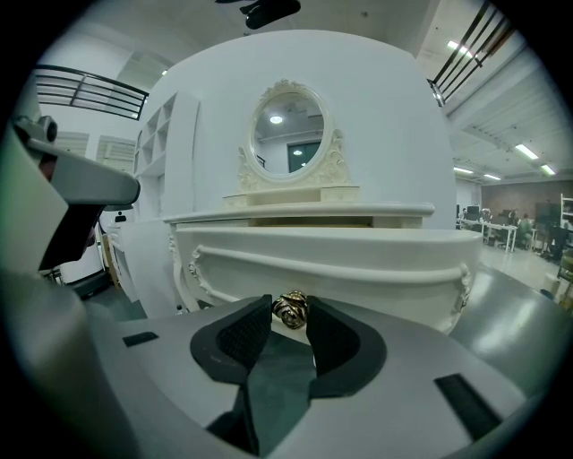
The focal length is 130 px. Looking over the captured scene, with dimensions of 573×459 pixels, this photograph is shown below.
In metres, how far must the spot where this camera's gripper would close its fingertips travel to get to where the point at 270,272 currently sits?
0.021

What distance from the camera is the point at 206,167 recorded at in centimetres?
88.6

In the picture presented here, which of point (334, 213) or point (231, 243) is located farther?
point (334, 213)

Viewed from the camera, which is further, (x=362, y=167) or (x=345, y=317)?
(x=362, y=167)

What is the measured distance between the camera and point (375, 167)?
586 mm

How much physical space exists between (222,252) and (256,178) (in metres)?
0.724

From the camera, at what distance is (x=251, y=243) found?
125 mm

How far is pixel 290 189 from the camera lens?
2.021ft

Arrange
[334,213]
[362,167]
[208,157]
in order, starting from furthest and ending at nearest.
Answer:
[208,157] > [362,167] > [334,213]

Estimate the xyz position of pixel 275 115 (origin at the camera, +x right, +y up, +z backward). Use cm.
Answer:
(-8.3, 73.7, -70.7)

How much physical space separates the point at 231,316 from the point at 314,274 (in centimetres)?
6.8

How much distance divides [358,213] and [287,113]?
0.826 meters

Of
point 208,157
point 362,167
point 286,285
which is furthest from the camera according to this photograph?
point 208,157

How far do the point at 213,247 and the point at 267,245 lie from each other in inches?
2.71

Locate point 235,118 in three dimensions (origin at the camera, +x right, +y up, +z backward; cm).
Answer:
(-36.8, 78.6, -75.5)

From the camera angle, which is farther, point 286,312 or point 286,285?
point 286,285

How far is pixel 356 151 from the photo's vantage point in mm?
600

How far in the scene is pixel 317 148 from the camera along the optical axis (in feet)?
2.219

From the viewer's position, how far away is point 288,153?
732 mm

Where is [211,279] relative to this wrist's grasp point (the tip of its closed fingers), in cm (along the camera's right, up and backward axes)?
(-8.8, -0.8, -4.3)

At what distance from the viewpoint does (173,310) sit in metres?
0.737

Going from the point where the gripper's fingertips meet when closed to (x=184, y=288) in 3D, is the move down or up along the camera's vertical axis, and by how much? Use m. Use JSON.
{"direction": "down", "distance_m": 0.240}

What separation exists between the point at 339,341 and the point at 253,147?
0.951 m

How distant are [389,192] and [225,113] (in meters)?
1.226

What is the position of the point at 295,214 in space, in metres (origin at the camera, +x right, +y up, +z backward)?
(0.018, 0.037, -0.314)

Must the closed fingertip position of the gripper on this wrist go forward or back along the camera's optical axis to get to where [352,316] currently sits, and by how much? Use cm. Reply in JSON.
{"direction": "back", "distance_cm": 4.0}

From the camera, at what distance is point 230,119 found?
0.770 metres
